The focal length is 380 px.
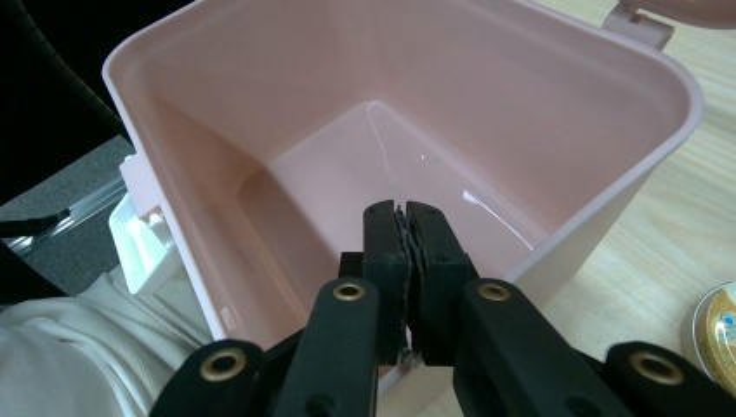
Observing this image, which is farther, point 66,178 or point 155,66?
point 66,178

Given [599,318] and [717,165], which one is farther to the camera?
[717,165]

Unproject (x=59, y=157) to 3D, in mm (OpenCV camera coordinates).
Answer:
(-782, -129, 952)

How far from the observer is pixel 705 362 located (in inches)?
6.52

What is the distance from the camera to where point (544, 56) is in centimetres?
15.1

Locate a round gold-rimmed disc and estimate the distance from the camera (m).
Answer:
(716, 324), 0.166 m

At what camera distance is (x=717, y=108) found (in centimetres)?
24.9

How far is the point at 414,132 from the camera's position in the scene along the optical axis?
287mm

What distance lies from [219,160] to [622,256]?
263 millimetres

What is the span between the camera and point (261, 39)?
0.235m

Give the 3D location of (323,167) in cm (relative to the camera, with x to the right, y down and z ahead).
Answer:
(-3.3, -3.1, 28.9)

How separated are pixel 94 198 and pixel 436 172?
1.326m

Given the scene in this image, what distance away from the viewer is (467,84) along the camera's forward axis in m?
0.209

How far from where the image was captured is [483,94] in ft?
0.663

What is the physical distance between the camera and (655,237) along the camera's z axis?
214mm

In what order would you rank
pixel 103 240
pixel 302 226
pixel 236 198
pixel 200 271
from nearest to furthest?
pixel 200 271 → pixel 302 226 → pixel 236 198 → pixel 103 240

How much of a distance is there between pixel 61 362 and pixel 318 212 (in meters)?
0.212

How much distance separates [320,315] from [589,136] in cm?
14.6
